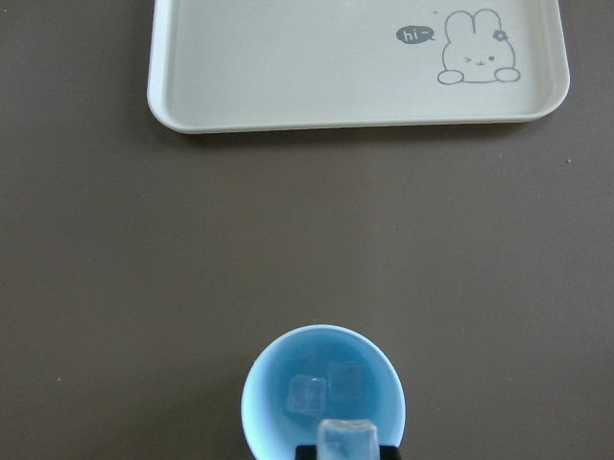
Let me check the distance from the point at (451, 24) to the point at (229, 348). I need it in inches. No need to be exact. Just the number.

11

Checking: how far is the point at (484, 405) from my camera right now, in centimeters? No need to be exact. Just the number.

28

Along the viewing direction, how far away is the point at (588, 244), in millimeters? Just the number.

297

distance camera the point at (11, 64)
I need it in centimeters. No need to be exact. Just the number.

36

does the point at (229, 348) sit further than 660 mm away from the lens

no

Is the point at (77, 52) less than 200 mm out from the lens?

no

